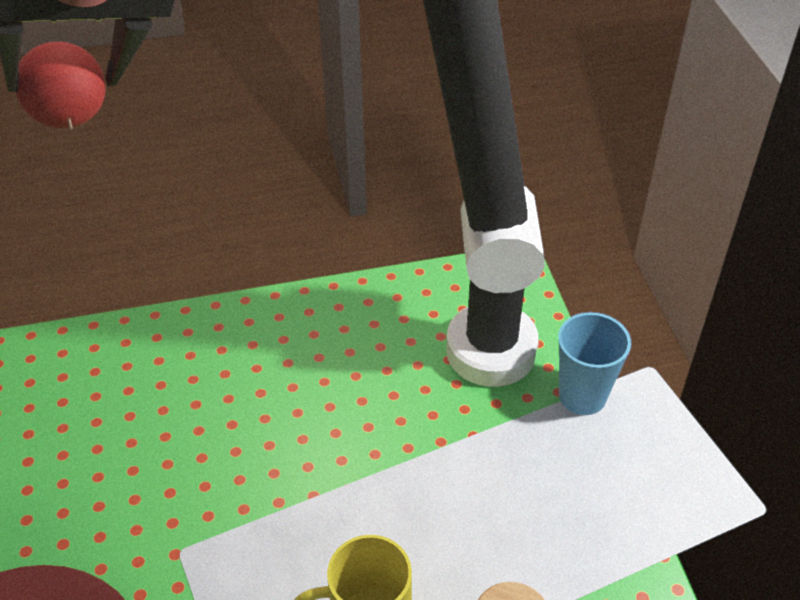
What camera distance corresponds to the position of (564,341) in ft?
3.581

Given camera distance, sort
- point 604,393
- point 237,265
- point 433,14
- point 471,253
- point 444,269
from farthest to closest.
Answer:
point 237,265 → point 444,269 → point 604,393 → point 471,253 → point 433,14

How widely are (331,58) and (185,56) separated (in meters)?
0.798

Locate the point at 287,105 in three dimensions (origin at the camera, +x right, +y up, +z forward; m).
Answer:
(-0.311, 0.538, 2.867)

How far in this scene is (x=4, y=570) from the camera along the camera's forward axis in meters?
0.998

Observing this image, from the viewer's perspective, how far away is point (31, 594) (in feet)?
3.176

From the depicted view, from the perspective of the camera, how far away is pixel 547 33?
10.168ft

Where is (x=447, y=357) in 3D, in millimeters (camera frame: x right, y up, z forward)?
(54, -65, 1168)

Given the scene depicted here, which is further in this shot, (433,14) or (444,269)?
(444,269)

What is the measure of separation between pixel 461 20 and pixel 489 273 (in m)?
0.281

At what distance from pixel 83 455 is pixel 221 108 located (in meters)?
1.910

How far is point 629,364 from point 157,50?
5.572ft

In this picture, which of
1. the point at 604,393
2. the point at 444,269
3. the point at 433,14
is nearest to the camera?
the point at 433,14

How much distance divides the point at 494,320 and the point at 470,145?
0.236 m

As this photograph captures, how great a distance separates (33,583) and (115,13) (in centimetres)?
53.1

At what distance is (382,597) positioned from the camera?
0.972 meters

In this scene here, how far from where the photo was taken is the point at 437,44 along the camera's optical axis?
85.4 cm

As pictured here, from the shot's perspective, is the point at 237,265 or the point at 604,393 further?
the point at 237,265

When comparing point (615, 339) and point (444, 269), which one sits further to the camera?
point (444, 269)

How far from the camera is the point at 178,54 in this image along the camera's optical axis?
9.959 feet

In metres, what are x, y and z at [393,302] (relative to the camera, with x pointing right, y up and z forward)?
(-0.008, -0.003, 1.232)

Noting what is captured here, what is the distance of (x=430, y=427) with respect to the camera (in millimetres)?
1109

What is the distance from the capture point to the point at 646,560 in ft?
3.283
